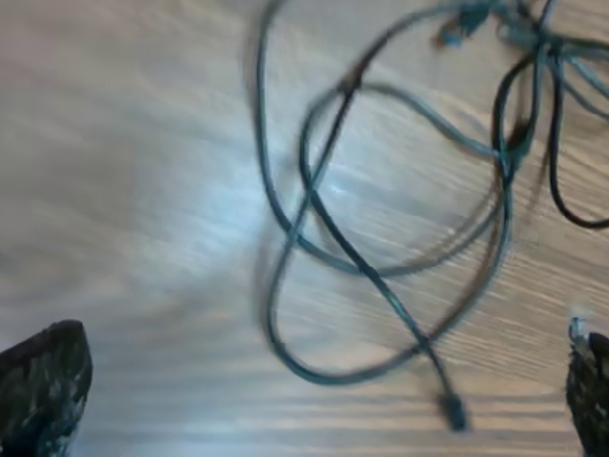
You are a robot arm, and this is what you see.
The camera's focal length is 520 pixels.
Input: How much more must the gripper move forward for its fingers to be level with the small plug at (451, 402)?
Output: 15.4cm
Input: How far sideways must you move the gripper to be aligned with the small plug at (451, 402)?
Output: 7.1cm to the right
